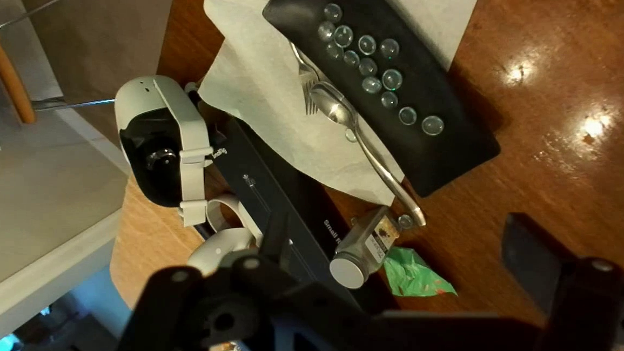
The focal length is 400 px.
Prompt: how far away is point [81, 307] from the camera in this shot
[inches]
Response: 176.7 inches

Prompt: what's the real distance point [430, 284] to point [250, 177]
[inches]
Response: 10.3 inches

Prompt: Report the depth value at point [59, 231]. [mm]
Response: 1899 millimeters

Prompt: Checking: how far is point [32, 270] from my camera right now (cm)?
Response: 173.8 centimeters

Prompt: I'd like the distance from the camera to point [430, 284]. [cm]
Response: 48.8 centimeters

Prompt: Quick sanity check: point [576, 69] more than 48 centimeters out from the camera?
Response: no

